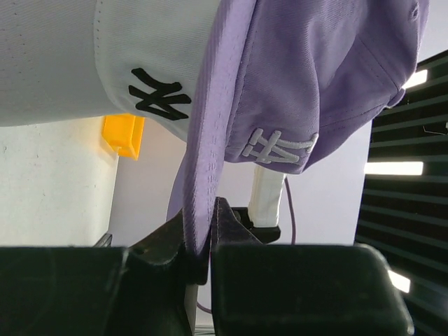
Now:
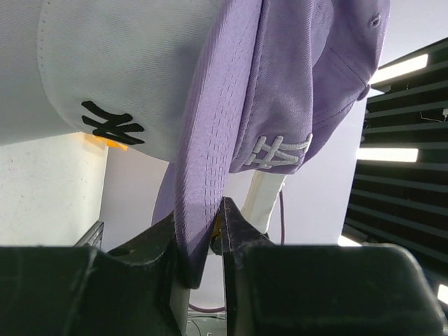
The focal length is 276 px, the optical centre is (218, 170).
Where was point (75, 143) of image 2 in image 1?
[92, 148]
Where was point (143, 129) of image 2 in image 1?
[190, 101]
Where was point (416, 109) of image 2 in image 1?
[418, 123]
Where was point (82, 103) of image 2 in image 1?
[132, 71]
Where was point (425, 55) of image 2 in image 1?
[425, 71]
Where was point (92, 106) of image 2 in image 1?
[141, 73]
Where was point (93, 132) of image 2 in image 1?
[136, 106]
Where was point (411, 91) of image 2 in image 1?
[413, 105]
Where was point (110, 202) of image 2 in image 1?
[119, 214]
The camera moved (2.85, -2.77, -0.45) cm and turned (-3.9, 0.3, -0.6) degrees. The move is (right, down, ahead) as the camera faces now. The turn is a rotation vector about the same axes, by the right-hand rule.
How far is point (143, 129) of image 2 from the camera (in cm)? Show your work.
Match in image 1: (190, 101)
Lens distortion: small
Without the rotation = (190, 101) rotated by (3.9, -0.3, 0.6) degrees = (189, 80)
Disparity in y = 80 - 129 = -49 px
Pixels from centre = 80 - 170 = -90 px
Depth = (focal length * move down - pixels from centre * move ahead) / disparity = (276 * (-2.77) - (-90) * (-0.45)) / (-49) = (-764.52 - 40.5) / (-49) = -805.02 / (-49) = 16.4 cm
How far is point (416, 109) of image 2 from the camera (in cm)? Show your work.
Match in image 1: (418, 123)
Lens distortion: small
Without the rotation = (418, 123) rotated by (3.9, -0.3, 0.6) degrees = (419, 106)
Disparity in x = 419 - 416 = 3 px, too small to triangulate
Estimated depth: about 218.6 cm
